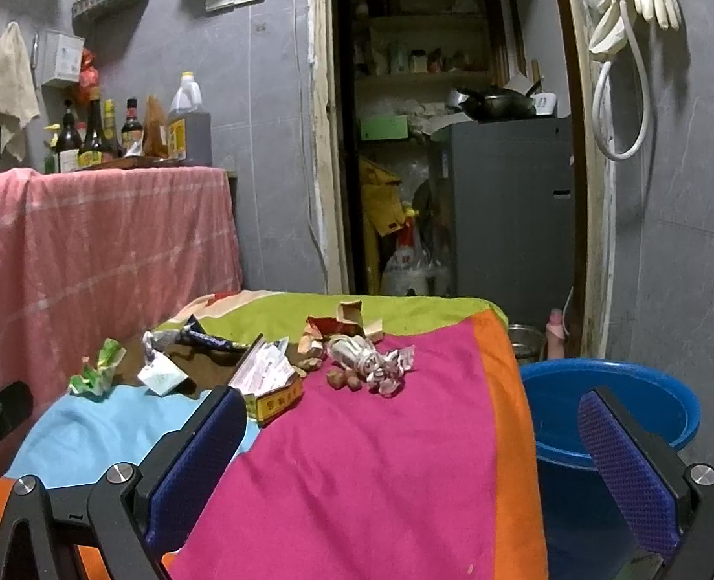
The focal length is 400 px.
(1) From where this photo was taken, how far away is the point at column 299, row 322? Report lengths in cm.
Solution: It's about 51.1 centimetres away.
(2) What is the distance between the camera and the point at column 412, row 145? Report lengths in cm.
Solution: Its depth is about 195.4 centimetres.
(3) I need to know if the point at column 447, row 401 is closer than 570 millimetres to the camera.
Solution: Yes
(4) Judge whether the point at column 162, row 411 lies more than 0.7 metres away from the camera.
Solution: No
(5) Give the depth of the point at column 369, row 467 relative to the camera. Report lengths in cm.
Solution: About 24.6 centimetres.
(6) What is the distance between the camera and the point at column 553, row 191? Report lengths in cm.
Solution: It's 120.9 centimetres away.
